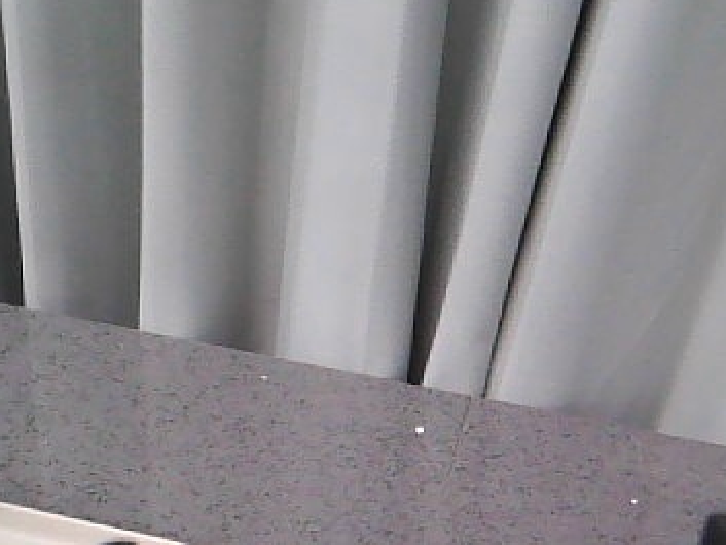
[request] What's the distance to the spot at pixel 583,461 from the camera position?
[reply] Roughly 59.5 cm.
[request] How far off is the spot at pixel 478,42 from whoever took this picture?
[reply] Somewhere near 59.0 cm.
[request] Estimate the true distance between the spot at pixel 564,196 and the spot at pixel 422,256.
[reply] 10.7 cm
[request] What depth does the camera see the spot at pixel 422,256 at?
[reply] Roughly 64.8 cm from the viewpoint.
